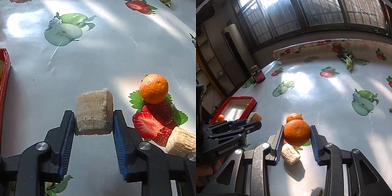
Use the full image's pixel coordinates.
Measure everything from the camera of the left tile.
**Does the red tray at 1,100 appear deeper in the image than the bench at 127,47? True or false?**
false

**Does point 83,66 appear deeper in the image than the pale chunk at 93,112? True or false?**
true

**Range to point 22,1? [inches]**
11 in or so.

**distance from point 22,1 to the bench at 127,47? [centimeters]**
Looks like 25 cm.

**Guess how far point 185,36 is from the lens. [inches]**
Around 11 in.

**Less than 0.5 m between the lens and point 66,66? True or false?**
true

